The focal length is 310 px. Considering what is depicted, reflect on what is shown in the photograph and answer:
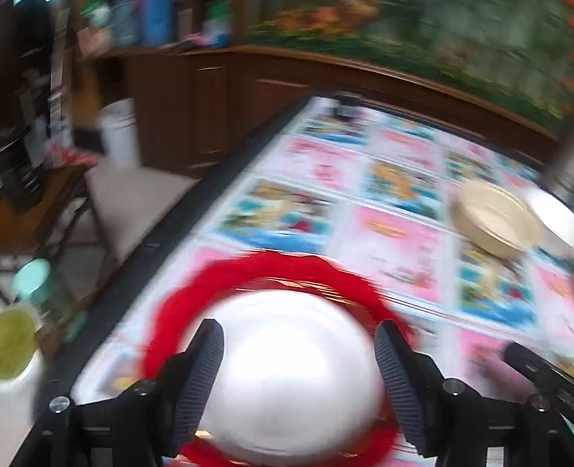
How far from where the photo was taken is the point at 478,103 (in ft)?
3.545

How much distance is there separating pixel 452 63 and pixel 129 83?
62.60 inches

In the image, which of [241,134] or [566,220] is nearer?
[566,220]

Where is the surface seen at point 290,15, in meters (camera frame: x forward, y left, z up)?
(1.178, -0.007, 0.987)

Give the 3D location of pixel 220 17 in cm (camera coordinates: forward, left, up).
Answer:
(117.1, 31.4, 99.1)

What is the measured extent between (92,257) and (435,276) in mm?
1286

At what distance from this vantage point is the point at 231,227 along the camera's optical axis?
1.180ft

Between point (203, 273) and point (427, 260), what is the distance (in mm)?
253

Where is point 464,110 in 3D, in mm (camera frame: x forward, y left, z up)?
(1129, -759, 541)

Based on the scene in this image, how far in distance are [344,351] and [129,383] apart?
174 mm

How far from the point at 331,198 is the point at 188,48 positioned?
128.7cm

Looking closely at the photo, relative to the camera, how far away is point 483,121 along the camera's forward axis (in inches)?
44.13

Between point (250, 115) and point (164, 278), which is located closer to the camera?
point (164, 278)

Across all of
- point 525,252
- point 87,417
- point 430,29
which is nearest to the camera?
point 87,417

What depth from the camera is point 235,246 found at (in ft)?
1.112

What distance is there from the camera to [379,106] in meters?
0.699

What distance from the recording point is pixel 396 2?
992mm

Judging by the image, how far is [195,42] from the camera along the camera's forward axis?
1263 mm

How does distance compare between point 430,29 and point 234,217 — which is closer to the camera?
point 234,217

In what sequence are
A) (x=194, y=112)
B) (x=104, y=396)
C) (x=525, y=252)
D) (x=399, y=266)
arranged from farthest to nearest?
(x=194, y=112), (x=525, y=252), (x=399, y=266), (x=104, y=396)

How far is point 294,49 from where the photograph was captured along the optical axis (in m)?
1.242

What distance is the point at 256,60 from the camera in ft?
4.257

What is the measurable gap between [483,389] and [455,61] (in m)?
1.357
